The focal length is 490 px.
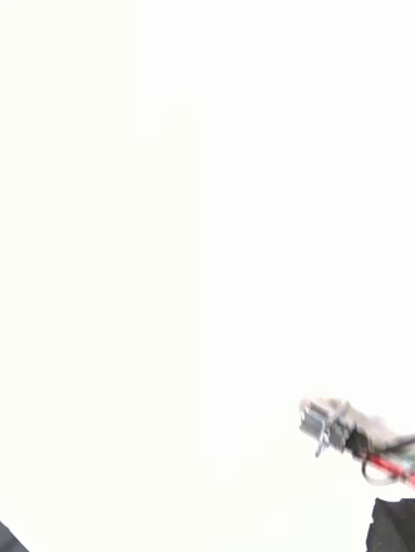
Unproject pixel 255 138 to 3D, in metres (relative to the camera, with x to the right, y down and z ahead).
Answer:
(0.034, -0.099, 0.361)

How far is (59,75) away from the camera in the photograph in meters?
0.415

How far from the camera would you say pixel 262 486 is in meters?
0.357

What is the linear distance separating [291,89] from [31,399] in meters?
0.331

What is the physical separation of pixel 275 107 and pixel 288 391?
0.666 ft

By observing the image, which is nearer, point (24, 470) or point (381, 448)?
point (381, 448)

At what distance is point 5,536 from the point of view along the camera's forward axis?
0.433m

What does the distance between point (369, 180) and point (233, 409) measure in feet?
0.618

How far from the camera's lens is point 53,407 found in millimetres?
418

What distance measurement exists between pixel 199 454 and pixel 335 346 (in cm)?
13.4

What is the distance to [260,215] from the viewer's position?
1.179 feet

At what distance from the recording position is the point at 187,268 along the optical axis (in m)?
0.378

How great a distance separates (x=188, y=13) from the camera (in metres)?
0.378

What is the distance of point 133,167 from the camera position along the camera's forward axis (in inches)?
15.45

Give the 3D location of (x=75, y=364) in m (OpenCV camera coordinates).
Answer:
(-0.112, 0.076, 0.410)

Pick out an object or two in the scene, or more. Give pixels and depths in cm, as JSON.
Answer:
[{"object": "socket", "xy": [329, 423], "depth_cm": 34.1}]
